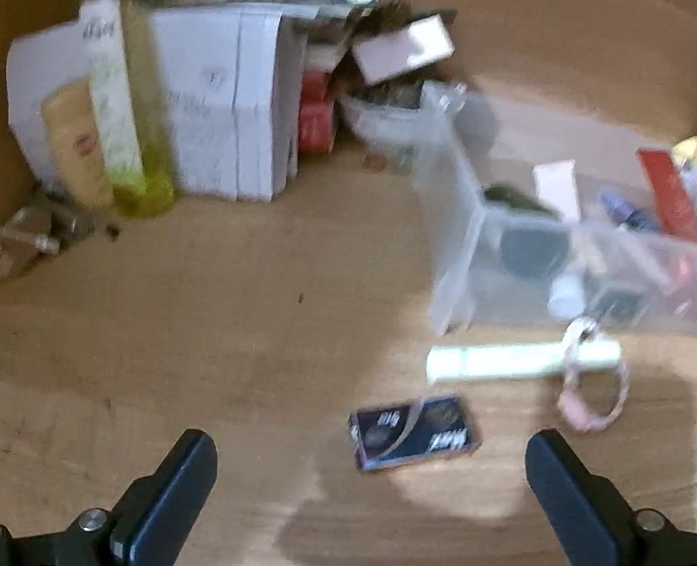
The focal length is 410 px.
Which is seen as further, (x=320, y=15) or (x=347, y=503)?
(x=320, y=15)

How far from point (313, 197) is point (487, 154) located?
0.140m

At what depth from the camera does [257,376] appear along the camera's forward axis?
0.185 m

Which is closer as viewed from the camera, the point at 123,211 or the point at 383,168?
the point at 123,211

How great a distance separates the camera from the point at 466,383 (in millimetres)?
186

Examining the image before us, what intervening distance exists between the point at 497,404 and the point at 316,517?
98 millimetres

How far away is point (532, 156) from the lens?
29.6 centimetres

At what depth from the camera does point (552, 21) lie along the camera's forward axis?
0.302 meters

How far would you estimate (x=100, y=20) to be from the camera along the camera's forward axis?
6.72 inches

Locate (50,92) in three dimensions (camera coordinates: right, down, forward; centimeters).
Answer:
(-20.4, -13.5, 20.5)

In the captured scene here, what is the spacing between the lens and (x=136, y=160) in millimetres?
241

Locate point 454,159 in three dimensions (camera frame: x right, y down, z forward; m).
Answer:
(0.049, -0.059, 0.185)

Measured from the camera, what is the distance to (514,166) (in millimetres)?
306

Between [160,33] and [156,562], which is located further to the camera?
[160,33]

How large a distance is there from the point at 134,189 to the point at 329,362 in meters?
0.185

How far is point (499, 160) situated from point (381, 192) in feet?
0.328

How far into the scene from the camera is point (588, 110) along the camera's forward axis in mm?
358

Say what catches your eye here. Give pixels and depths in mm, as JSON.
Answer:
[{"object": "pale tube", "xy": [493, 361], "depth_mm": 181}, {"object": "small blue packet", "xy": [416, 442], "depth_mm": 157}]
